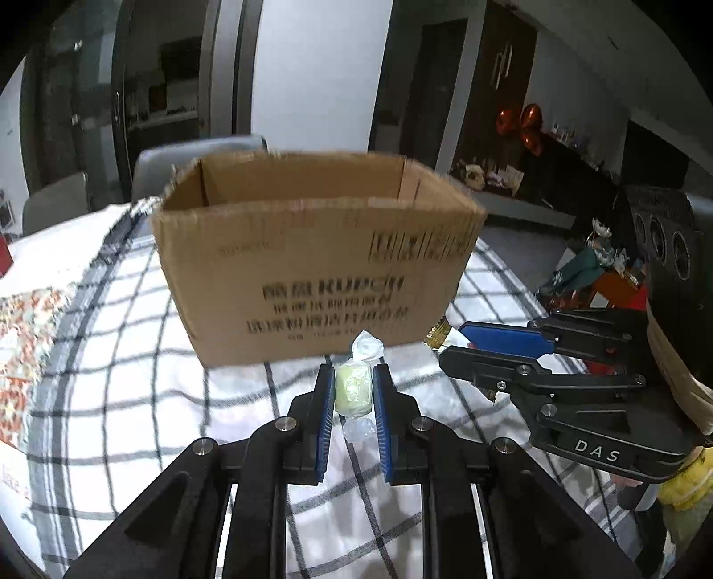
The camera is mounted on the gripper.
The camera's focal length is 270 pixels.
How far is the checked tablecloth at pixel x=133, y=401 located from the open brown cardboard box at pixel x=312, y=267?
(A) 20.9 centimetres
(B) 13.5 centimetres
Answer: (A) 20.9 centimetres
Who's closer to the camera, the open brown cardboard box at pixel x=312, y=267 or the surface at x=440, y=185?
(A) the open brown cardboard box at pixel x=312, y=267
(B) the surface at x=440, y=185
Answer: (A) the open brown cardboard box at pixel x=312, y=267
Determine the distance from the surface at x=555, y=432 to the surface at x=440, y=185.
(A) 12.5 centimetres
(B) 41.3 centimetres
(C) 6.9 centimetres
(D) 22.8 centimetres
Answer: (D) 22.8 centimetres
I'm trying to tell which is farther from the camera, the surface at x=305, y=491 or the surface at x=555, y=432.
(A) the surface at x=305, y=491
(B) the surface at x=555, y=432
Answer: (A) the surface at x=305, y=491
is the checked tablecloth at pixel x=133, y=401 further away than 8 centimetres from cam
(A) Yes
(B) No
Answer: (A) Yes
What depth does the camera see the surface at x=322, y=503 at?
(A) 26.7 centimetres
(B) 15.8 centimetres
Answer: (B) 15.8 centimetres
Tell me if the surface at x=361, y=495 is nearer to the camera than 30 centimetres.
(A) Yes
(B) No
Answer: (A) Yes
Estimate the distance that separates the surface at x=305, y=491 and the surface at x=361, y=495.
(A) 4.1 centimetres
(B) 7.6 centimetres
(C) 14.0 centimetres
Answer: (A) 4.1 centimetres
